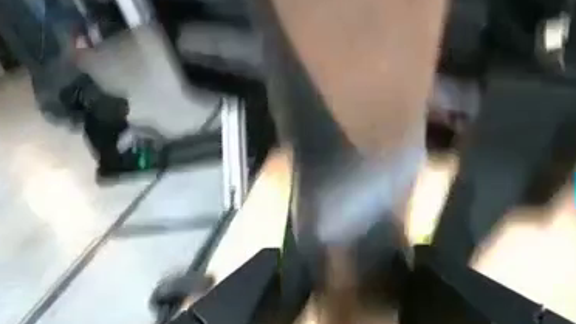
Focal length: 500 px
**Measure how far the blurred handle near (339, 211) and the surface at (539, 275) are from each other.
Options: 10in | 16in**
10in

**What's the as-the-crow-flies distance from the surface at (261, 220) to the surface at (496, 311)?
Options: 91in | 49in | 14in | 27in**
14in

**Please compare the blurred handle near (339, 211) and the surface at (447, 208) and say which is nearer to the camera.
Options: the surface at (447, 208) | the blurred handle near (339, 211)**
the blurred handle near (339, 211)

